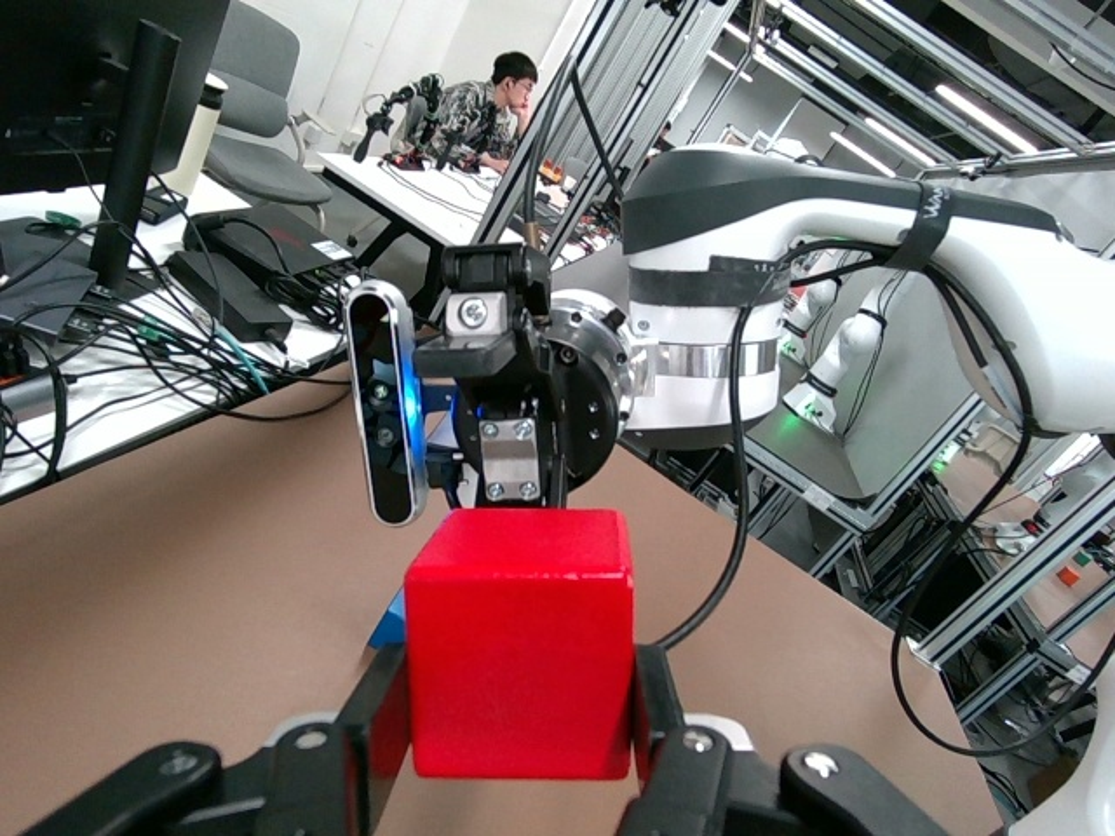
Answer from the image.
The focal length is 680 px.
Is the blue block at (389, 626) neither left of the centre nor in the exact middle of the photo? No.
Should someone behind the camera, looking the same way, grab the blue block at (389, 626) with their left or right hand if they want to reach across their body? Right.
